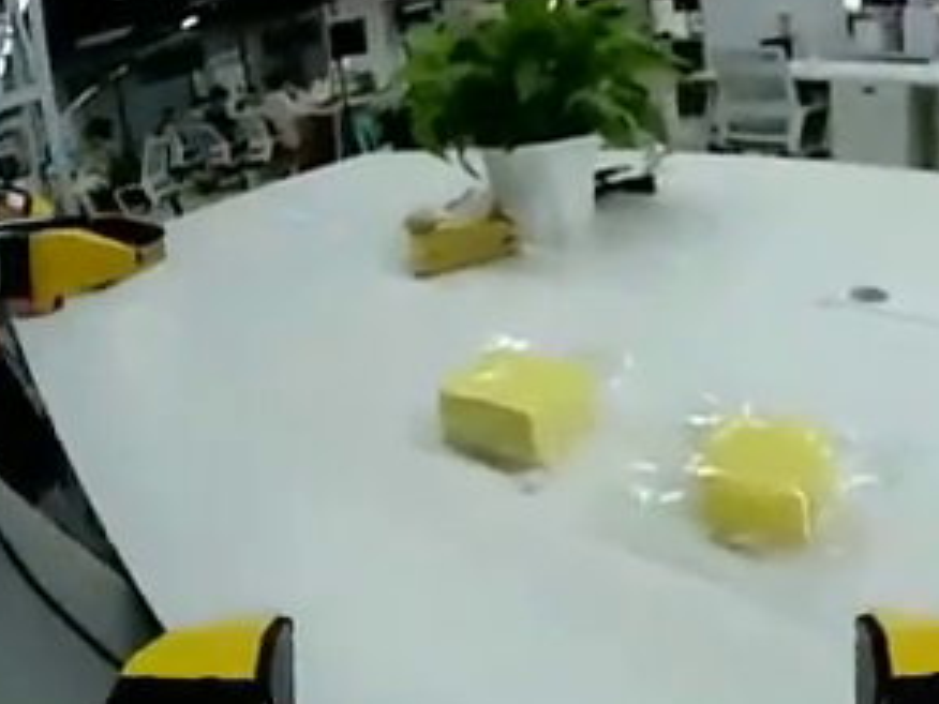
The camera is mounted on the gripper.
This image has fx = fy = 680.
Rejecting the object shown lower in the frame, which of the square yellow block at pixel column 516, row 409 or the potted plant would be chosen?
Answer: The potted plant.
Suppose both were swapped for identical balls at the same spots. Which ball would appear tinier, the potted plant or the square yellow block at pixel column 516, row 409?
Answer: The potted plant.
